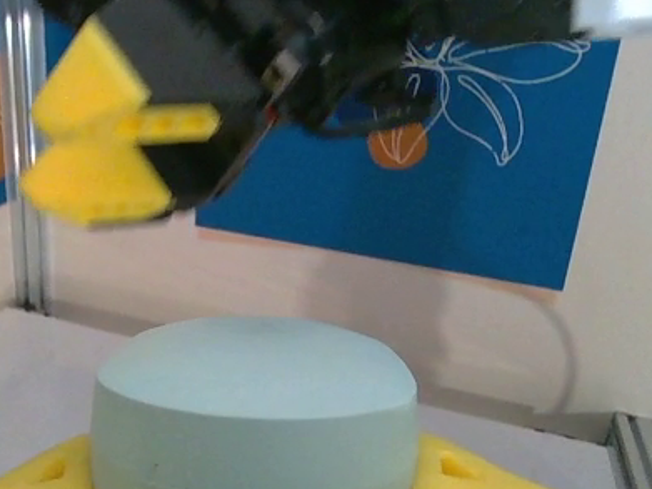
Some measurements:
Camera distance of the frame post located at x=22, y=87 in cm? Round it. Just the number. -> 76
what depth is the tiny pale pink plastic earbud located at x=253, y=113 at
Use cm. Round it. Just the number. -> Not in the image
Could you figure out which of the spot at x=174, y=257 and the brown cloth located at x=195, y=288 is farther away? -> No brown cloth in this image
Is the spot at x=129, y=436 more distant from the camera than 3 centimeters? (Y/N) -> Y
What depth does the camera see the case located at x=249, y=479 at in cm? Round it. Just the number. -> 6
